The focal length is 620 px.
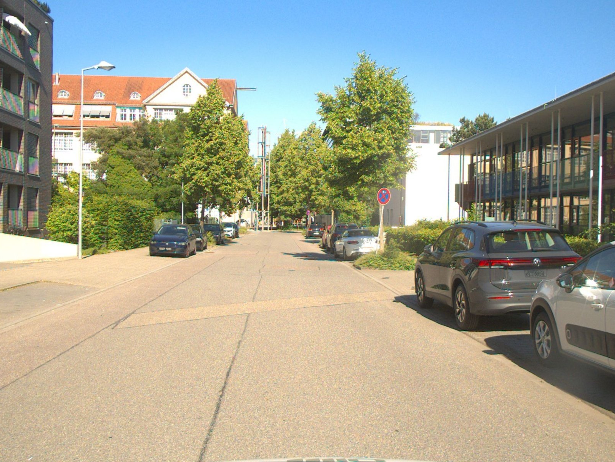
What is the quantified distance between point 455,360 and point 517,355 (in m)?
0.97

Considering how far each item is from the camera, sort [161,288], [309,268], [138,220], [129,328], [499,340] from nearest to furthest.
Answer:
[499,340], [129,328], [161,288], [309,268], [138,220]

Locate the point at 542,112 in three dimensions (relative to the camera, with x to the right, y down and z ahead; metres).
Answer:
(11.51, -5.51, 30.43)

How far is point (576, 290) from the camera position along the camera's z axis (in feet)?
21.4

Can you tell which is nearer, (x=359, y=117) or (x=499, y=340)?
(x=499, y=340)

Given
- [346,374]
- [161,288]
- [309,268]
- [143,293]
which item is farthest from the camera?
[309,268]

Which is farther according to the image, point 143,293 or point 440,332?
point 143,293

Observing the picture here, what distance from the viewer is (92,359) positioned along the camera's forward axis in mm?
7239

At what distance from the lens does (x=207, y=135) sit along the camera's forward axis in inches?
1629

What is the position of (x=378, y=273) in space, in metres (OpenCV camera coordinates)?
(2.37, 1.36, 20.80)

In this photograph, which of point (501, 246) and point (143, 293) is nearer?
point (501, 246)

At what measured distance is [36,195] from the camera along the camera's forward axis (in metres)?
36.1

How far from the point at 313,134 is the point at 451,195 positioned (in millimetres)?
25514

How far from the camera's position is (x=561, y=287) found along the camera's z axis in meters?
6.96

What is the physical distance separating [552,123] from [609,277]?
2611cm

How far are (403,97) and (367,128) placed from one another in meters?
1.85

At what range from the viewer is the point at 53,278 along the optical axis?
1657cm

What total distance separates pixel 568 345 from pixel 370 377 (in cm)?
219

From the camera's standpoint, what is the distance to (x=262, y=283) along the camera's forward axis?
1666 centimetres

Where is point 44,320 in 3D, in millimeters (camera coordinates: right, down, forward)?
(-4284, 1386, 10080)

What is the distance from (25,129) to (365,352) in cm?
3169

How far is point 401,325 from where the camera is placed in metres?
10.1

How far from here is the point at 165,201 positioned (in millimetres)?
53818
